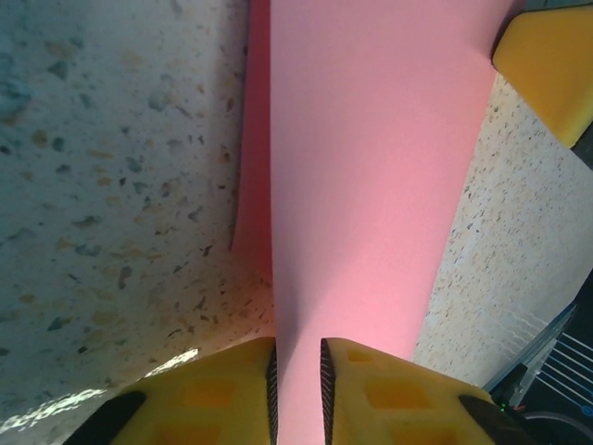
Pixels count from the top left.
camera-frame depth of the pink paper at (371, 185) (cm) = 10.4
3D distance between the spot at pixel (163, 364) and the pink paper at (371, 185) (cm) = 7.2
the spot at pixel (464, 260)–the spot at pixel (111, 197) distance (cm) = 16.9
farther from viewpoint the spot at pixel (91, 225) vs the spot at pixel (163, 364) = spot at pixel (163, 364)
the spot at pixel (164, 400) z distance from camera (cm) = 6.0
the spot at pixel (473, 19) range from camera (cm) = 10.0
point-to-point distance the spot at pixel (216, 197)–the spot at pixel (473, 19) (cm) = 8.8
